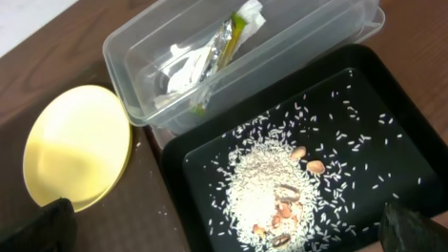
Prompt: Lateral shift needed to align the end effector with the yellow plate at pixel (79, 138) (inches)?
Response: Left 8.6in.

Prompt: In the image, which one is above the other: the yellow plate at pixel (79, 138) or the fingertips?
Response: The yellow plate at pixel (79, 138).

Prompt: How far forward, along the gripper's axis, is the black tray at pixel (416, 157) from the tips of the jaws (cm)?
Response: 19.6cm.

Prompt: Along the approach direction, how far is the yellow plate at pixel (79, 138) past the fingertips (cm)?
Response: 32.9cm.

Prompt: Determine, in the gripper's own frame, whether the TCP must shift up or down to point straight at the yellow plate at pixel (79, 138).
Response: Down.

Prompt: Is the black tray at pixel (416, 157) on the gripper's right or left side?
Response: Right.

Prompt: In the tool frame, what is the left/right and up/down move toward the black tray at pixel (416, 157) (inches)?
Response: Right 7.7in / down 3.9in.

